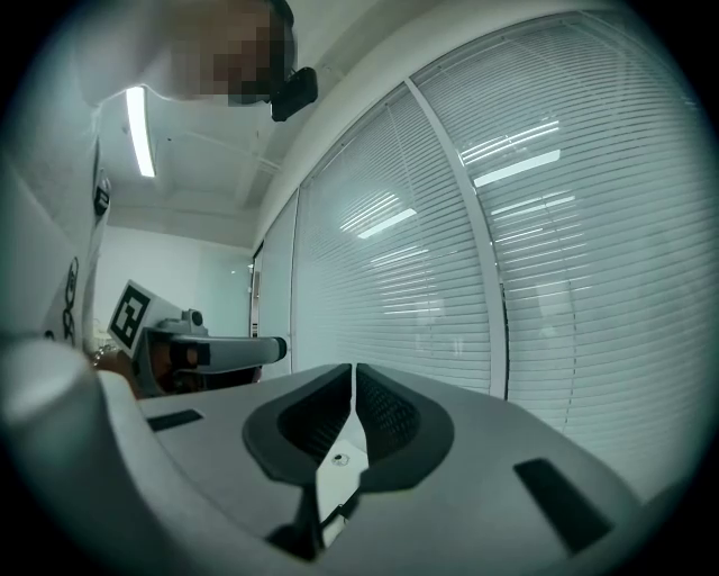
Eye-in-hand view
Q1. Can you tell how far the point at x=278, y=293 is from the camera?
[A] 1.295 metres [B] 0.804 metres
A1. [A] 1.295 metres

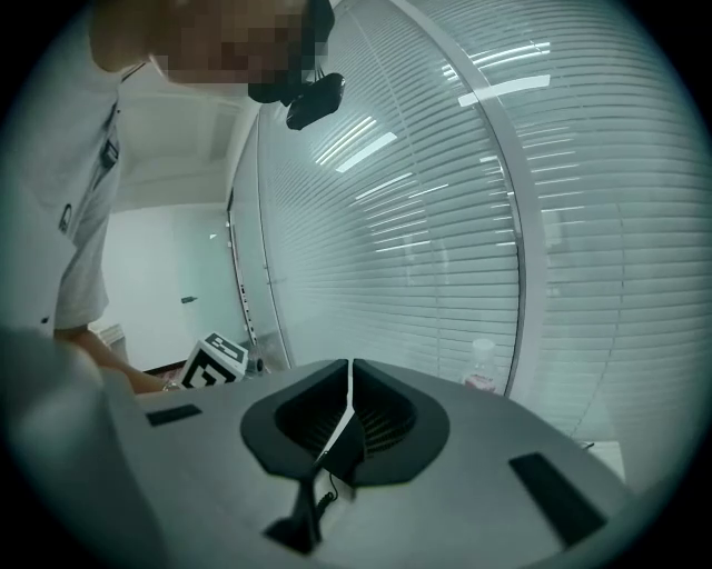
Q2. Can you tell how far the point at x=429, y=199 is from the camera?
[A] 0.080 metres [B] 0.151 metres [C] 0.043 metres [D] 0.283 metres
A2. [D] 0.283 metres

